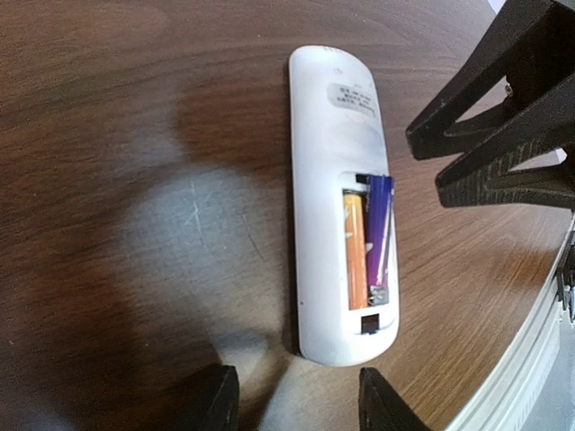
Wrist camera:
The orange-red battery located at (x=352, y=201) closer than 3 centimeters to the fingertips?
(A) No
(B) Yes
A

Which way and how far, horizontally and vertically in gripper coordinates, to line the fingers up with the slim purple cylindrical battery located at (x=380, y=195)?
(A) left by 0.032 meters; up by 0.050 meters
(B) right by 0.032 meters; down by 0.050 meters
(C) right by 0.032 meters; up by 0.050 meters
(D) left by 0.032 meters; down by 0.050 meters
C

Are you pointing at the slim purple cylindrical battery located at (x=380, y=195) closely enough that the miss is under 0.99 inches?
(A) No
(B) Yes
A

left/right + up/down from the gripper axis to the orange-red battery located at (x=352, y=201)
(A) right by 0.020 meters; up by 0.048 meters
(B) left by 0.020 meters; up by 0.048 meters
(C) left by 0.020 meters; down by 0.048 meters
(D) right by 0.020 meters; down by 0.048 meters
A

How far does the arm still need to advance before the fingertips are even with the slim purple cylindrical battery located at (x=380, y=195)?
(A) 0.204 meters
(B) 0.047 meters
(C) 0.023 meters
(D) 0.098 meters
B

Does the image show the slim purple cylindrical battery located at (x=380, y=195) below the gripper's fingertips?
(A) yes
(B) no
B

